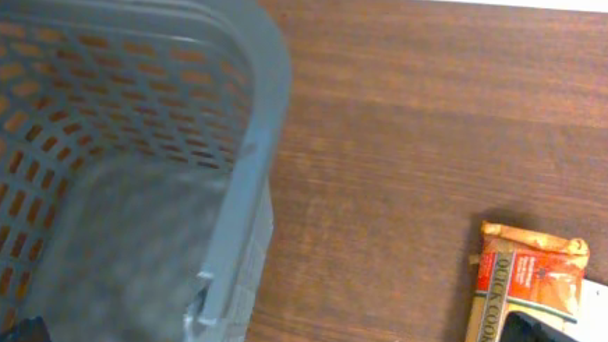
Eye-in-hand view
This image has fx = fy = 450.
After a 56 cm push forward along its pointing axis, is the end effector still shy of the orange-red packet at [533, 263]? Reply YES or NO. NO
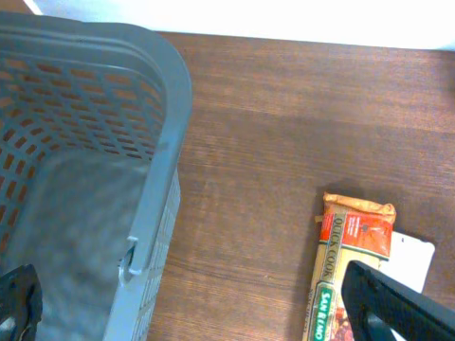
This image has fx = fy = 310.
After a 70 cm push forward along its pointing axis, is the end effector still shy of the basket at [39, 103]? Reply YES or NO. NO
